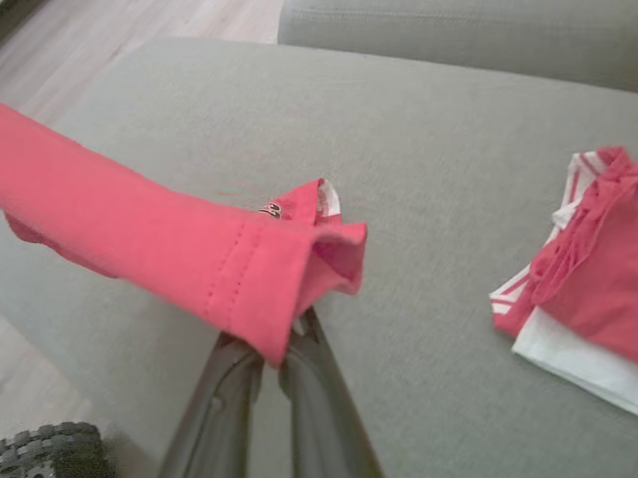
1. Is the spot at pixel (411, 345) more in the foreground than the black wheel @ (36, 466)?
yes
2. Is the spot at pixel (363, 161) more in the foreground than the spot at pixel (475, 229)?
no
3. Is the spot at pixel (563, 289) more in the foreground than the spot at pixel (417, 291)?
yes
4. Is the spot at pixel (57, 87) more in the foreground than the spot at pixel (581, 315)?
no
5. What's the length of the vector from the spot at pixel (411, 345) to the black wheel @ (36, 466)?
about 21.7 inches
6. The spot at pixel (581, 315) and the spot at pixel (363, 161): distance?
about 9.2 inches
